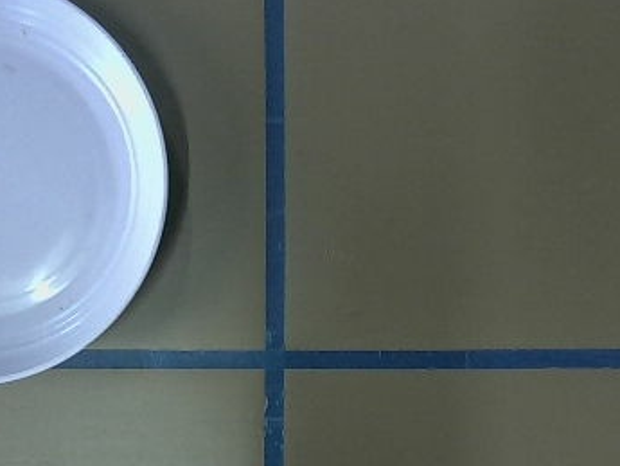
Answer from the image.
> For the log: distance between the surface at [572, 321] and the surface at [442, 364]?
6.8 centimetres
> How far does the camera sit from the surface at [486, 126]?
42.4 centimetres
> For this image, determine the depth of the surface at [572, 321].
42.5 centimetres
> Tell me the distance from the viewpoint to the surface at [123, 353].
41.5 centimetres
